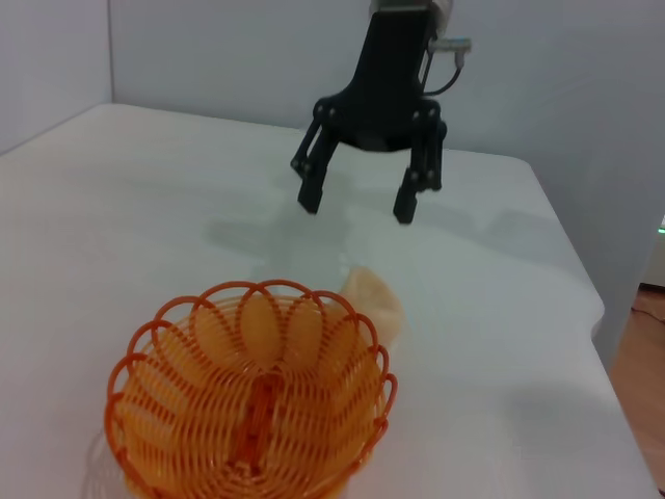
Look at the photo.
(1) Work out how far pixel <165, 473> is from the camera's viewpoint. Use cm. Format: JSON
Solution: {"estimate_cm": 28.8}
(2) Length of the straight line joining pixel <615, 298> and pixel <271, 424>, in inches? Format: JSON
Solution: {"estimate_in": 29.4}
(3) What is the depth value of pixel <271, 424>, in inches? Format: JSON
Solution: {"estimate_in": 12.8}
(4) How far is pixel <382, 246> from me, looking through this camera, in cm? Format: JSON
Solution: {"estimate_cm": 57.1}
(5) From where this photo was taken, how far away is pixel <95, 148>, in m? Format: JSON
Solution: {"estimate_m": 0.725}
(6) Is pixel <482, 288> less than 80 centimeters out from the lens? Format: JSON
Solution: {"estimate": true}
